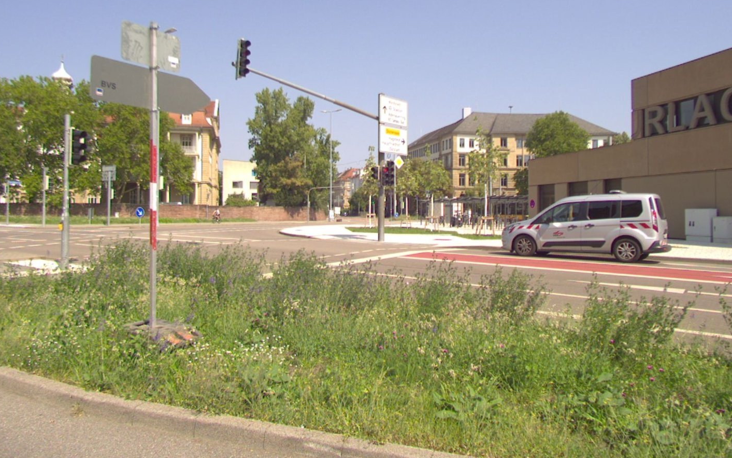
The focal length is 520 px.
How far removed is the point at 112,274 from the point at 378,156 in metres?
15.8

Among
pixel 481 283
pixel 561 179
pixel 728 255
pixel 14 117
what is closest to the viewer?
pixel 481 283

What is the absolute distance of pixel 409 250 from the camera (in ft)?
57.7

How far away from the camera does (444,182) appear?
32.9 meters

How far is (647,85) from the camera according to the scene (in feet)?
80.0

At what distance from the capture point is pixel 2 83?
6638cm

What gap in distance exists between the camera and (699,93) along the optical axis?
71.4 ft

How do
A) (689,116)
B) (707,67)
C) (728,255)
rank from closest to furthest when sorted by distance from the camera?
1. (728,255)
2. (707,67)
3. (689,116)

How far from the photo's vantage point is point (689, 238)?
22.0 metres

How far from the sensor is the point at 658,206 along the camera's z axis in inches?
527

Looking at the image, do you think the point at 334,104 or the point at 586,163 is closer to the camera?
the point at 334,104

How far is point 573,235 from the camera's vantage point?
14337 mm

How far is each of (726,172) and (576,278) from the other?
1458 cm

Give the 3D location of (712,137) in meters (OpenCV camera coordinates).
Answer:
(14.05, -3.62, 21.20)

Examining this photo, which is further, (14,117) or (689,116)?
(14,117)

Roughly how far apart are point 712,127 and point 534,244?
477 inches

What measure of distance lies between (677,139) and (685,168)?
132 centimetres

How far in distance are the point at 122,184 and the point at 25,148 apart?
1278cm

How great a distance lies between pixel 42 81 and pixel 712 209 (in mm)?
77792

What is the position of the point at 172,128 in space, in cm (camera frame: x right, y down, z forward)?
(-2799, -1408, 7315)

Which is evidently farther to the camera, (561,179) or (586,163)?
(561,179)

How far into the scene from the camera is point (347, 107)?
20.0 meters

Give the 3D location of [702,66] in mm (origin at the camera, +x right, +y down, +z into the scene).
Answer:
(13951, -6584, 21461)
